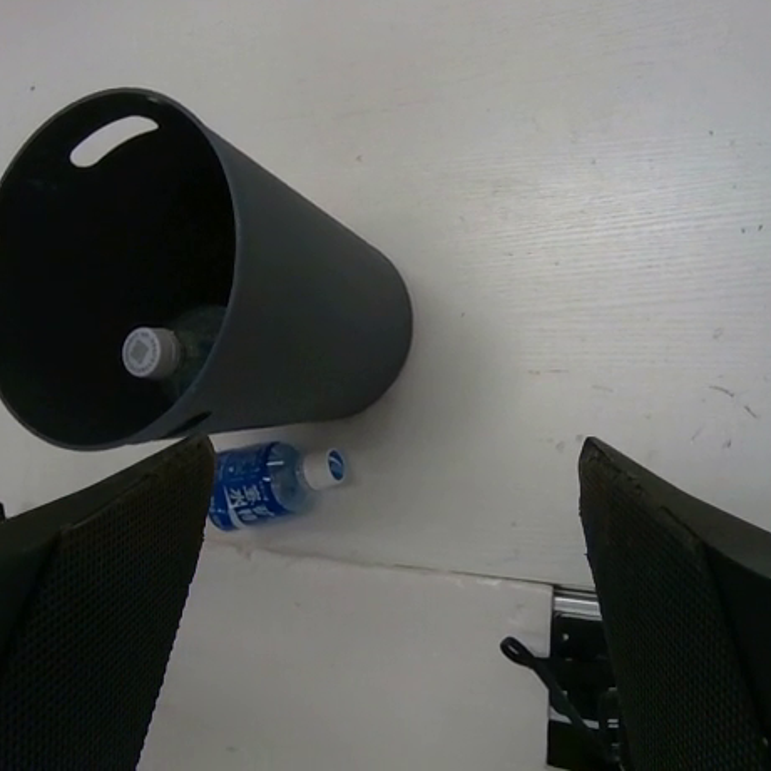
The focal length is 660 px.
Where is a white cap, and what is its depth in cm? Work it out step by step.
Position in the image: (151, 348)
Endpoints: (122, 352), (179, 352)
Size in pixels = 179 − 122 = 57 px
Actual size ≈ 3.3 cm
Depth = focal length × actual size ÷ size in pixels = 660 × 3.3 ÷ 57 = 38.2 cm
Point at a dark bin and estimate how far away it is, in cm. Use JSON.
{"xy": [159, 231], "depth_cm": 45.7}
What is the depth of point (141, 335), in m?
0.383
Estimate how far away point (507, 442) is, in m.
0.500
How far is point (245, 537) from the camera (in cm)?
58.5
